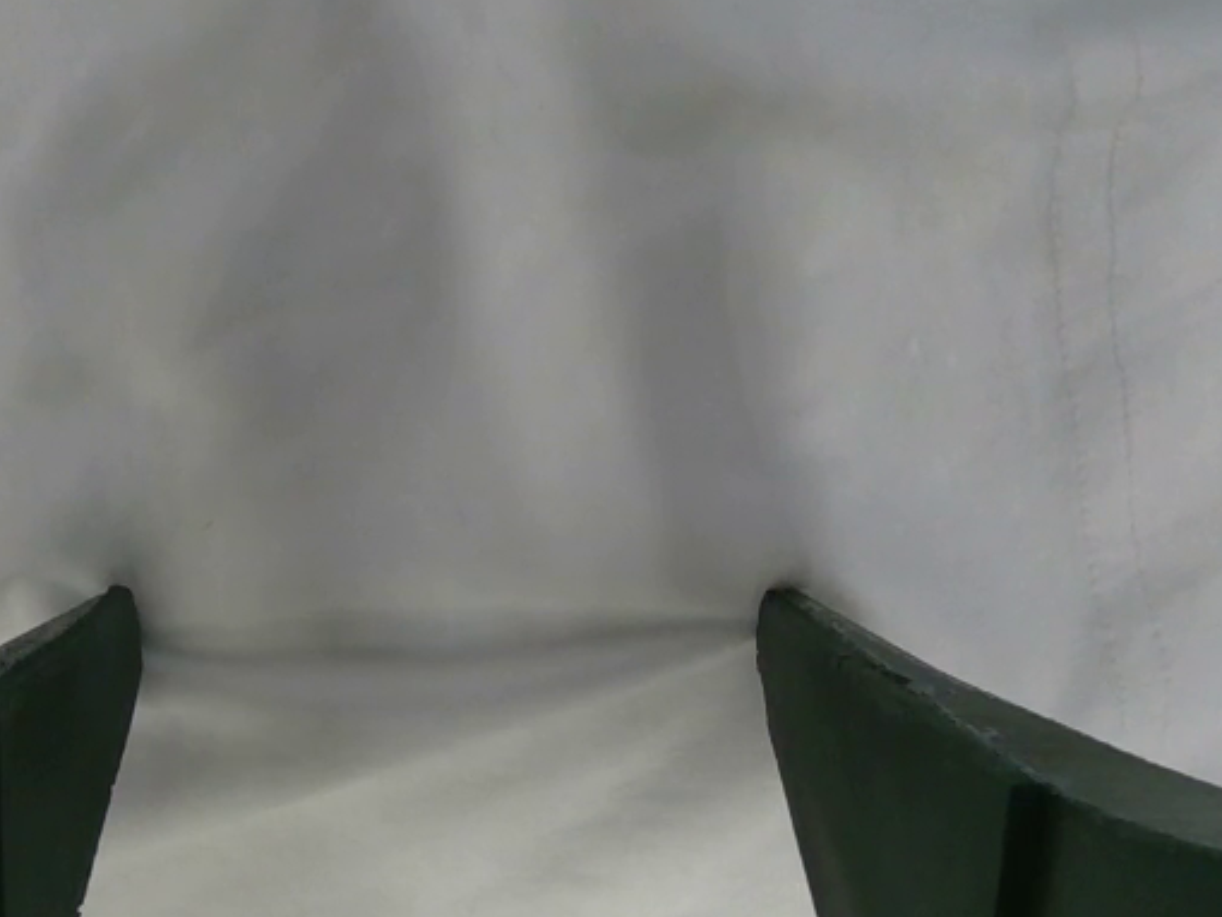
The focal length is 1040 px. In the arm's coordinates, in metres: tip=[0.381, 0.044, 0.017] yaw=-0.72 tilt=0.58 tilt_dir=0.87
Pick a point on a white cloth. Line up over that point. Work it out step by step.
White cloth: pixel (454, 270)
Where the gripper would land: (446, 610)
Gap right in the image ≈ 0.001 m
Gap up in the image ≈ 0.049 m
Image right, in the arm's axes = (cos(yaw), sin(yaw)) = (cos(-0.72), sin(-0.72)) = (0.752, -0.659)
Image up, in the arm's axes = (-sin(yaw), cos(yaw)) = (0.659, 0.752)
Move = gap right × image right + gap up × image up = 0.001 × (0.752, -0.659) + 0.049 × (0.659, 0.752) = (0.033, 0.036) m
Target = tip + move = (0.381, 0.044) + (0.033, 0.036) = (0.414, 0.080) m
Length of the move = √(0.033² + 0.036²) = 0.049 m
Lined up to begin with (within 0.02 m)? 0.049 ≥ 0.02, so no
